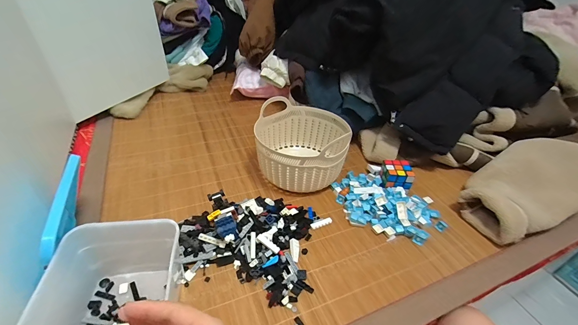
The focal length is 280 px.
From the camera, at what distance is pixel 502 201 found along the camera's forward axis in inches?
21.93

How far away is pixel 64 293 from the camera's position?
1.231 ft

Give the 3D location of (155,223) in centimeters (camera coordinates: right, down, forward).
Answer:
(-20.2, 9.3, 41.7)

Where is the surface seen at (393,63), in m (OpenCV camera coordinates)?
(0.254, -0.241, 0.671)

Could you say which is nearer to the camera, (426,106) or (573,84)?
(426,106)

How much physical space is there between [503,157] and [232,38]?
1010 millimetres

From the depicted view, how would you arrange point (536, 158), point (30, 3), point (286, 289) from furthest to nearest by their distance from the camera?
point (536, 158), point (30, 3), point (286, 289)

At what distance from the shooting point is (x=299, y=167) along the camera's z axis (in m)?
0.574

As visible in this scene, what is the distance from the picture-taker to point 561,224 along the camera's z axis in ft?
1.885

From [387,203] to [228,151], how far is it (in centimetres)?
43.4

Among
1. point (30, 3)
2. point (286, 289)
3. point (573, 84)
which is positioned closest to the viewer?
point (286, 289)

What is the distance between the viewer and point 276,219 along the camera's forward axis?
0.551 m

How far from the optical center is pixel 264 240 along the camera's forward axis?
0.514 meters

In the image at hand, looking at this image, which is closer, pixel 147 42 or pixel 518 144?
pixel 518 144

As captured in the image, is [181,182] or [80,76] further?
[80,76]

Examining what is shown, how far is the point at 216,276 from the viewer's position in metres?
0.478

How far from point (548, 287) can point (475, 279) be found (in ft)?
2.737

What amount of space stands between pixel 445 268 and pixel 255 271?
35.3 cm

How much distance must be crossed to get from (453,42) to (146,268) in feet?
2.893

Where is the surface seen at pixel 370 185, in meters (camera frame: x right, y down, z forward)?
(0.198, 0.056, 0.670)

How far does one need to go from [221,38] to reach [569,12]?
149.6 centimetres

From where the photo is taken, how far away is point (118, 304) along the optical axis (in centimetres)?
42.7

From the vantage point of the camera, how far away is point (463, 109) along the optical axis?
69.7 cm
